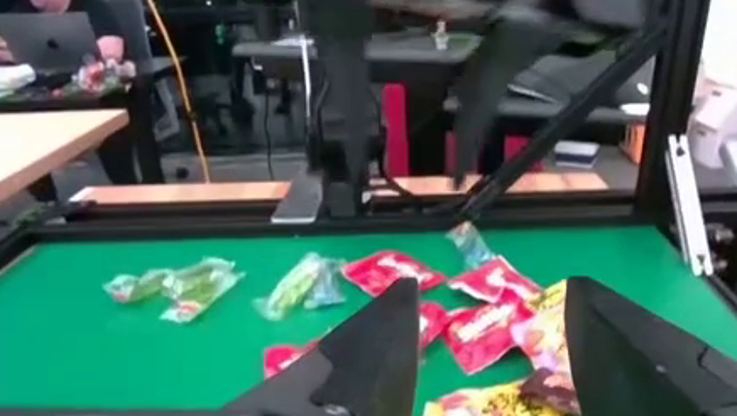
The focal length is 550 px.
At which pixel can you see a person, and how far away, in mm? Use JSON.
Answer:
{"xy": [46, 2], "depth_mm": 2232}

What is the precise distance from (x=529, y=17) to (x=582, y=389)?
180 mm

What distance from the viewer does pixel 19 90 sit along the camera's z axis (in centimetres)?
181.6

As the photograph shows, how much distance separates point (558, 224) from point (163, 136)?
8.160ft

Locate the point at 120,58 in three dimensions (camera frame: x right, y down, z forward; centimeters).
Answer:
(-94.6, -57.8, 222.7)

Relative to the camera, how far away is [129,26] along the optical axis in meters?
2.57

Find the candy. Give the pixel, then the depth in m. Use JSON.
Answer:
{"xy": [469, 325], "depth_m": 0.450}

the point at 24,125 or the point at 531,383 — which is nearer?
the point at 531,383

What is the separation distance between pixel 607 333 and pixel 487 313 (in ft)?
1.28

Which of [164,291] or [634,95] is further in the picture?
[634,95]

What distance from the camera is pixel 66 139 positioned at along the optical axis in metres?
0.98

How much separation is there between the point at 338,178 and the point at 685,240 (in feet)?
1.24

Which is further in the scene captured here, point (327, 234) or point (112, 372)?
point (327, 234)

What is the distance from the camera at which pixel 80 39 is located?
84.76 inches

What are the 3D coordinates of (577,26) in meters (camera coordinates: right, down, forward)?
(0.090, -0.078, 0.226)

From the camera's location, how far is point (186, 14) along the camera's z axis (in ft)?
10.75

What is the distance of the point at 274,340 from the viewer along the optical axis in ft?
1.55

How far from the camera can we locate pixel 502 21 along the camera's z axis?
0.755 feet

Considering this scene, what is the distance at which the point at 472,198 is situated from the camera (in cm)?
62.9
